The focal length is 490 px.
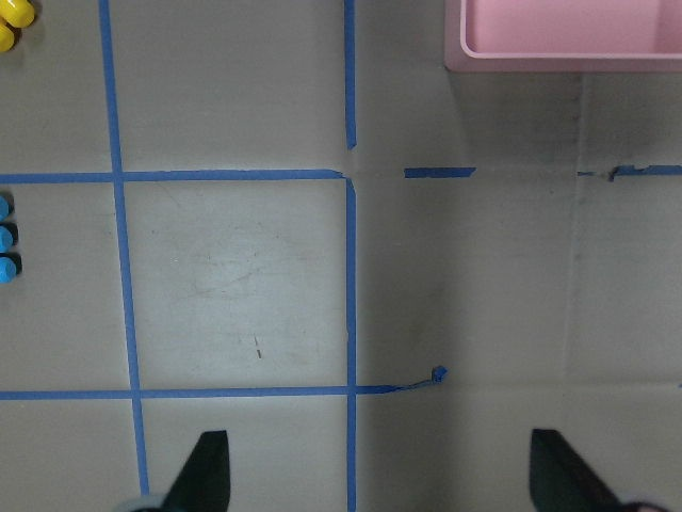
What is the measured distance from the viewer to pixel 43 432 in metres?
0.552

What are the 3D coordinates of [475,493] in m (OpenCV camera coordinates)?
(0.154, 0.274, 0.576)

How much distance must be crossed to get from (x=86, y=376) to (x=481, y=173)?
47.8cm

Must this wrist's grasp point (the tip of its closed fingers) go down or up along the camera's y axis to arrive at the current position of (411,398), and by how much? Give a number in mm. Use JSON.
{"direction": "down", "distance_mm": 100}

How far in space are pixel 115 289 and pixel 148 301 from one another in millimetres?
36

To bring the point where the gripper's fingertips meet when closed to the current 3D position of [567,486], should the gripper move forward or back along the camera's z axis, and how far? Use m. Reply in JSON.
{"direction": "back", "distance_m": 0.040}

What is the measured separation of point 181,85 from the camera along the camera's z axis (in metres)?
0.492

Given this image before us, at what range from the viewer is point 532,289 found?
536mm

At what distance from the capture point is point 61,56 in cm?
48.5

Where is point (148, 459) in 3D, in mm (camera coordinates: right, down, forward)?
(-221, 228, 560)

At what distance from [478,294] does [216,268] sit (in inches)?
11.13

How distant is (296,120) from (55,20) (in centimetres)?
25.1

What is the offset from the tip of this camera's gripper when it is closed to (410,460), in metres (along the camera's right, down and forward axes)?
(0.064, 0.174, 0.407)

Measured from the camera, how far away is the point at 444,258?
20.78 inches

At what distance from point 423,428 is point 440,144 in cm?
31.4

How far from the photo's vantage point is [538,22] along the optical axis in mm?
487

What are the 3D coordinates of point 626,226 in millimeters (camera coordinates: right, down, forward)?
(301, -33, 526)

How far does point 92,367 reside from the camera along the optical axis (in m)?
0.540

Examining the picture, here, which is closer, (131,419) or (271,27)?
(271,27)

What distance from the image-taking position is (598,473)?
57.6cm

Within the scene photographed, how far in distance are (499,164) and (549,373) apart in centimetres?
24.0

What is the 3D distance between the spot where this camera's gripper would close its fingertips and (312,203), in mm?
375

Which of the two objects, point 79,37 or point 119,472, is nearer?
point 79,37

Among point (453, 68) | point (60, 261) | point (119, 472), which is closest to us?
point (453, 68)

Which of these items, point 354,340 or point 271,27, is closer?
point 271,27

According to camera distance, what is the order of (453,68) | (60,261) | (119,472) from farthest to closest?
(119,472), (60,261), (453,68)

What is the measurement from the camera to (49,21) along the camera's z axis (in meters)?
0.479
